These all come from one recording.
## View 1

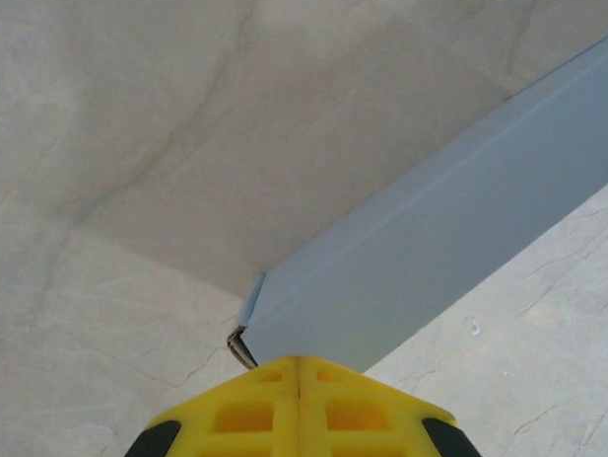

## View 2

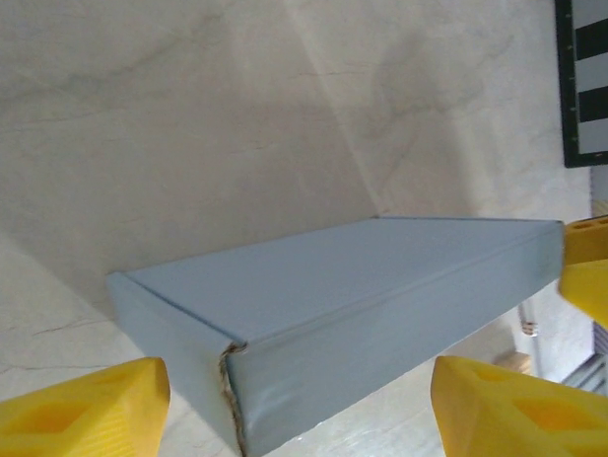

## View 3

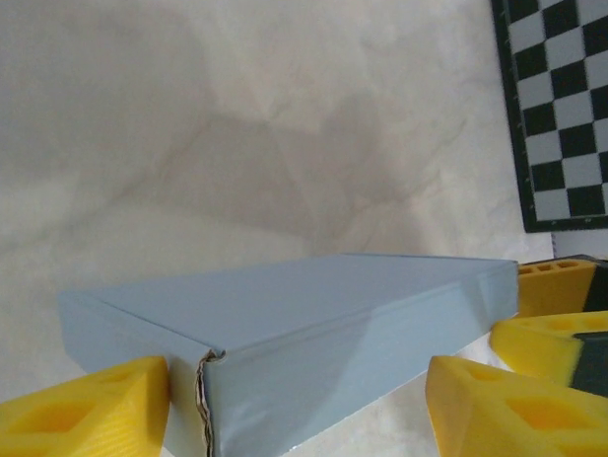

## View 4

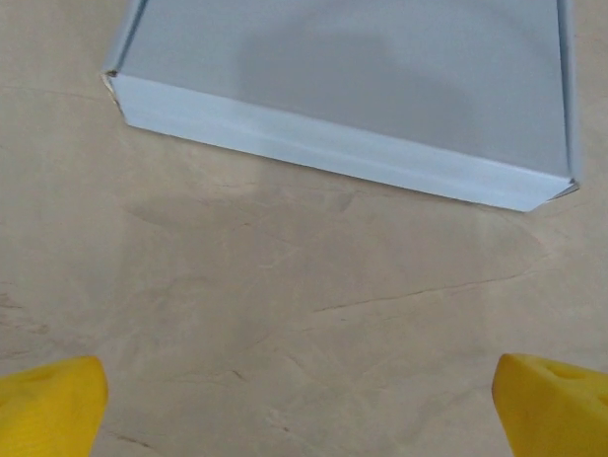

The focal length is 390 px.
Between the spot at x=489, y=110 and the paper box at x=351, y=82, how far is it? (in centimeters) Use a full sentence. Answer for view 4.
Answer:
Measured in 3D, the distance from the paper box at x=351, y=82 to the spot at x=489, y=110 is 6.3cm.
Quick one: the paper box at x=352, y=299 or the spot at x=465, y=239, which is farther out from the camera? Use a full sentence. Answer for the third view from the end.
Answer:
Of the two, the spot at x=465, y=239 and the paper box at x=352, y=299, the farther is the spot at x=465, y=239.
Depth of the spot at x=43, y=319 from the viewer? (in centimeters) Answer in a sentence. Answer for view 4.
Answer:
The distance from the camera to the spot at x=43, y=319 comes out to 14.6cm.
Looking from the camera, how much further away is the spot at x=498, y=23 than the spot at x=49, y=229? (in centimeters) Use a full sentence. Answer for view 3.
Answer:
Along the optical axis, the spot at x=498, y=23 is offset behind the spot at x=49, y=229 by 35.3cm.
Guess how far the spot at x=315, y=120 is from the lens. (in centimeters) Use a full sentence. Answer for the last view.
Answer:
The distance between the lens and the spot at x=315, y=120 is 15.6cm.
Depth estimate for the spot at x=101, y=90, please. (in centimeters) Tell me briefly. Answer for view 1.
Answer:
Measured from the camera, the spot at x=101, y=90 is 24.0cm away.
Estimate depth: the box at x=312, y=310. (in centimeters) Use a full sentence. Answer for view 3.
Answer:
Seen from the camera, the box at x=312, y=310 lies at a depth of 12.5cm.
